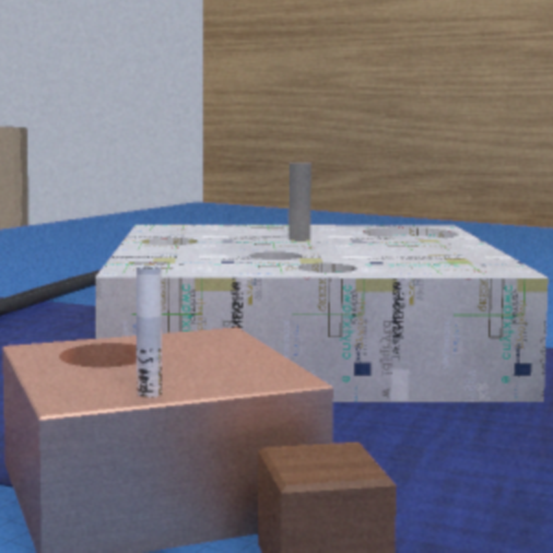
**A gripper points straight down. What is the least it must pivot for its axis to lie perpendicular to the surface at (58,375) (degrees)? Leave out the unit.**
0

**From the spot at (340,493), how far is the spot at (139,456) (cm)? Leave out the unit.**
5

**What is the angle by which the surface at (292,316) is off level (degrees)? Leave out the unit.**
90

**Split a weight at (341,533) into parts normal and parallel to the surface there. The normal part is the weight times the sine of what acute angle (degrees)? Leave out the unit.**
0

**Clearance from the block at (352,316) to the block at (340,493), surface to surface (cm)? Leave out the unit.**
11

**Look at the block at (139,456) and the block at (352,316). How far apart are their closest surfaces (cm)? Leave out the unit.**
4

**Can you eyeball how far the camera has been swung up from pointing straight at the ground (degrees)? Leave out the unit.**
80

